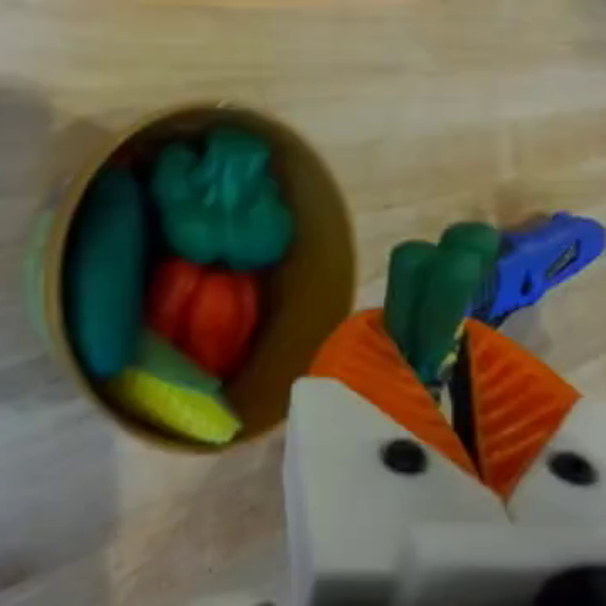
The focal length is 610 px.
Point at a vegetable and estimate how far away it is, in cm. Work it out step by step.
Position in the image: (226, 217)
Edges: (204, 150), (241, 270)
Size in the image = sqrt((241 - 204)**2 + (270 - 150)**2) = 126 px
Physical size ~ 5.3 cm
Depth = focal length * physical size / size in the image = 610 * 5.3 / 126 = 25.7 cm
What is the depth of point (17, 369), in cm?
29.7
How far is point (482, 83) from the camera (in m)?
0.460
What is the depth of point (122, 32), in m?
0.310
